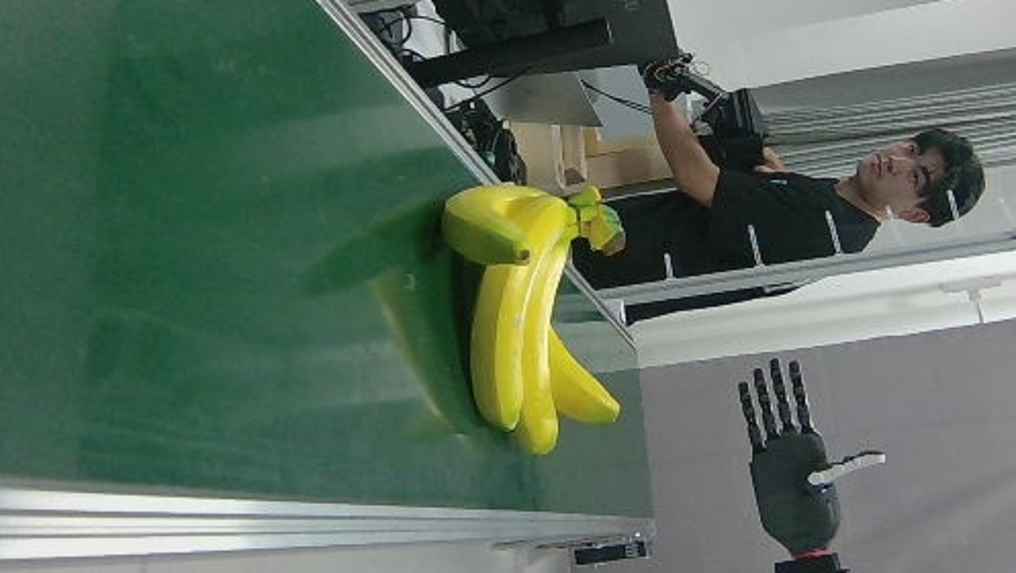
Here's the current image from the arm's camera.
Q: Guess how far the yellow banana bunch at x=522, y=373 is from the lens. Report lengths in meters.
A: Around 0.693 m.
